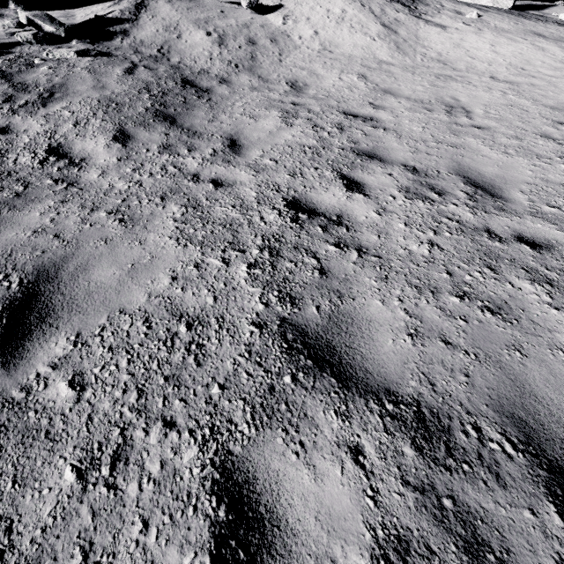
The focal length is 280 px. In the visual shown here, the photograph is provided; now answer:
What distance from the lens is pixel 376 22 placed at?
38.2ft

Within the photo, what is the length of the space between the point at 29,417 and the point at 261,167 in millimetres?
4093

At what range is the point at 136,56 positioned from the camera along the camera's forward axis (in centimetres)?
797

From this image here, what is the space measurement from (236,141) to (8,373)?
4.78 meters

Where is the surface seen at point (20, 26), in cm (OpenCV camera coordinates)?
(-715, -698, 772)

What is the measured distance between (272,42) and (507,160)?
9226mm

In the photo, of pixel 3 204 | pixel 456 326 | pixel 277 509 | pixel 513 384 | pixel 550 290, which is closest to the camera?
pixel 277 509

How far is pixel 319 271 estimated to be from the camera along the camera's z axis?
9.61 ft

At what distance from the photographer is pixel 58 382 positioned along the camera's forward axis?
1970mm

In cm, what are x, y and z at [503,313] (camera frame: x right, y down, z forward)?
(205, 29, 261)

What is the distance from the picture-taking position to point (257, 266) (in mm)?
2951

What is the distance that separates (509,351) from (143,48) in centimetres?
1142

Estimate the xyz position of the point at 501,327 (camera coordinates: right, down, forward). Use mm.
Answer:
(1942, 401, 2490)

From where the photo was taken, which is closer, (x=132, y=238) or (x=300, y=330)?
(x=300, y=330)

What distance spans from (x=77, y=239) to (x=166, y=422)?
2481 millimetres

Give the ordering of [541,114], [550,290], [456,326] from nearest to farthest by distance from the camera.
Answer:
[456,326]
[550,290]
[541,114]

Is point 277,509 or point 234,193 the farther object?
point 234,193

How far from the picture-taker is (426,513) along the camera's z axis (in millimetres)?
1530

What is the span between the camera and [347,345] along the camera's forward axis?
2285 millimetres

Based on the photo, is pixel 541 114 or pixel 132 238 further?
pixel 541 114

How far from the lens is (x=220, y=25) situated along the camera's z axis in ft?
33.0

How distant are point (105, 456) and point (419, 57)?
13.7m

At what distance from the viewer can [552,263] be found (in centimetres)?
312
